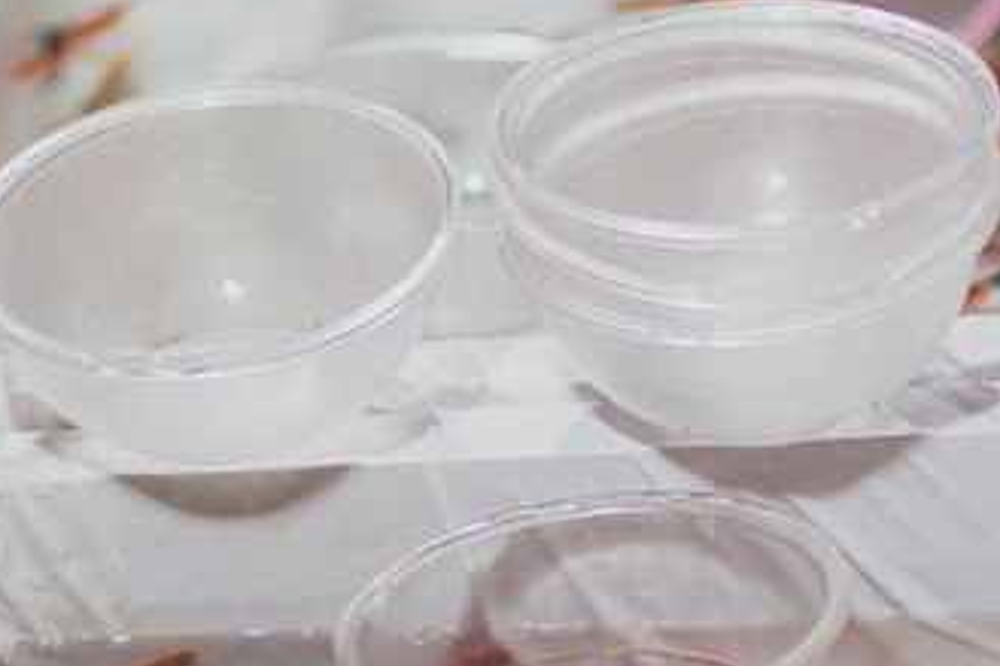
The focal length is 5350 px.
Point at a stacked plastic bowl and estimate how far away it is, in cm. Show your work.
Position in the image: (749, 208)
Endpoints: (500, 235), (998, 174)
Apparent span = sqrt((998 - 500)^2 + (235 - 174)^2) = 502 px
True span: about 13.5 cm
Distance = focal length * true span / apparent span = 5350 * 13.5 / 502 = 143.9 cm
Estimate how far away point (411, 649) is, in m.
1.386
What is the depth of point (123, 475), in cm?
142.9
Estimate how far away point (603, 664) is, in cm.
139.4
